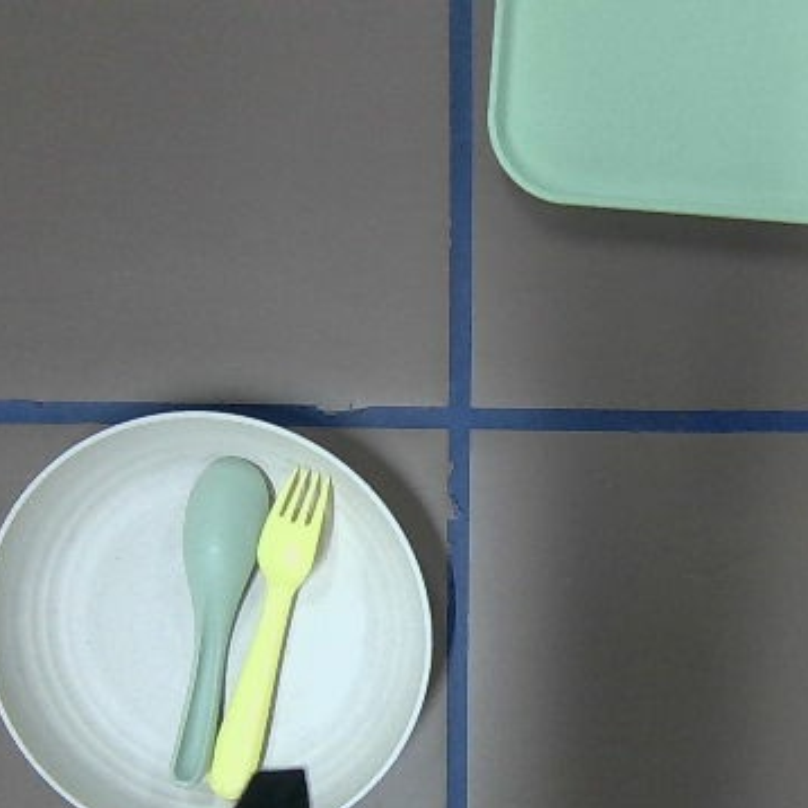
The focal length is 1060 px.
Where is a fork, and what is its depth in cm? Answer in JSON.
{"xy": [287, 547], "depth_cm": 46.5}
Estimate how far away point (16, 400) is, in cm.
47.0
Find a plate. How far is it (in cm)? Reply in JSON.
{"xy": [86, 615], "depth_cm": 48.2}
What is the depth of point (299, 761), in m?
0.495
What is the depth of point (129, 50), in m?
0.447
